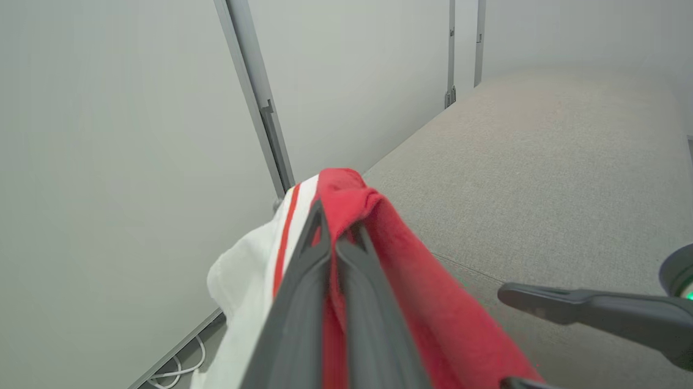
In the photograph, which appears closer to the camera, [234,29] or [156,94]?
[156,94]

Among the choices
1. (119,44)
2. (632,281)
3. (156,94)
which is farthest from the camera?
(156,94)

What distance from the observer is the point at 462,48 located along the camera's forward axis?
51.60 inches

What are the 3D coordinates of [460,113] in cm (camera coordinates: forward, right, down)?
(82.5, 31.8, -22.6)

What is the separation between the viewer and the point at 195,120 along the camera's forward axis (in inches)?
23.81

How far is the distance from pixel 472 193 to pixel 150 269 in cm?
64.3

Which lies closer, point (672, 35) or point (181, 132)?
point (181, 132)

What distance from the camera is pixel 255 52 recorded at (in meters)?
0.669

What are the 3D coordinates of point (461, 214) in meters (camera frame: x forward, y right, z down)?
(0.476, 0.182, 0.031)

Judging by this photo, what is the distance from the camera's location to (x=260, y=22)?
656 mm

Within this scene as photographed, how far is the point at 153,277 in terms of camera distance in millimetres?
614

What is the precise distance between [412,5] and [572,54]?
626 millimetres

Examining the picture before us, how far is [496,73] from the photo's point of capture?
128.6cm

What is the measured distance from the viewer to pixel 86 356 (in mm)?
544

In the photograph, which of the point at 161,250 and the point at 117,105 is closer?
the point at 117,105

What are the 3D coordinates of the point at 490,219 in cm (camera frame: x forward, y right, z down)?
(45.6, 21.8, 3.8)

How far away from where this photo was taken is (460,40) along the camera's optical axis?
1298mm

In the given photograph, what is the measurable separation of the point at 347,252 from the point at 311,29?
2.712ft

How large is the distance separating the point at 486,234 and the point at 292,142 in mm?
562

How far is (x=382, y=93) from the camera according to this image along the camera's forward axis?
1080 millimetres

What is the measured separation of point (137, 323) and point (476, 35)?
1.515m

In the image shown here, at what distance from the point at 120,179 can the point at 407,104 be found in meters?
1.026

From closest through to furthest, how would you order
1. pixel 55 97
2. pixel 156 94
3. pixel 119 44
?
1. pixel 55 97
2. pixel 119 44
3. pixel 156 94
